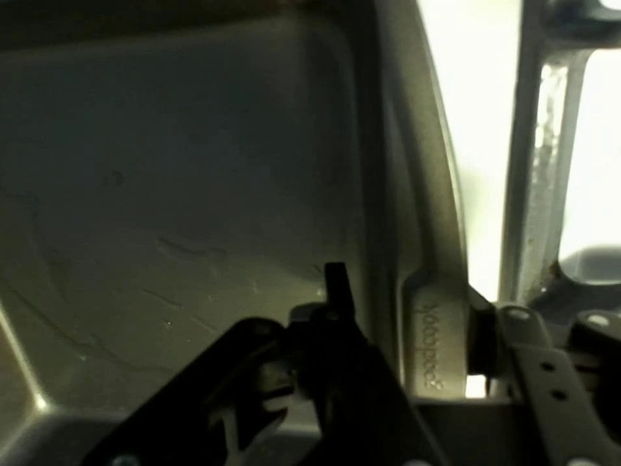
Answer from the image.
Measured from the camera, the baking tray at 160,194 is 180 millimeters away.
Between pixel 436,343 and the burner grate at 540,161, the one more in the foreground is pixel 436,343.
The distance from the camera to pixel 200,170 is 173 millimeters.
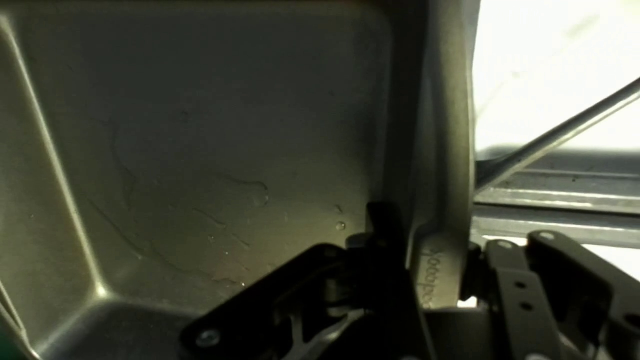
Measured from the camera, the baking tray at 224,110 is 166 millimeters away.
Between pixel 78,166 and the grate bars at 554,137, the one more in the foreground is the grate bars at 554,137.
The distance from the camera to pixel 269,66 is 153 millimeters.
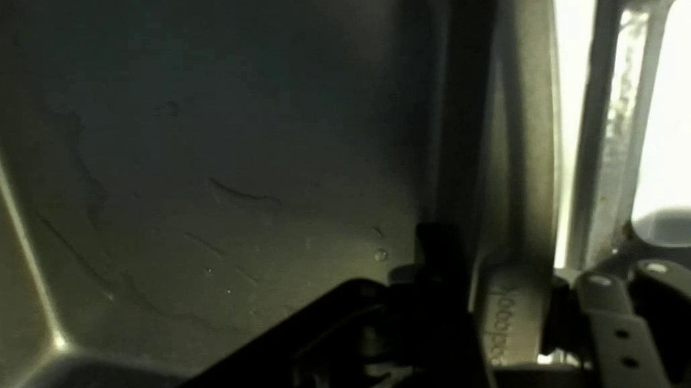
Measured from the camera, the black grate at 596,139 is 158 millimeters away.
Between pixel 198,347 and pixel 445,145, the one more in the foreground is pixel 445,145.
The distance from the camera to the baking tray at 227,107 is 170 millimeters.
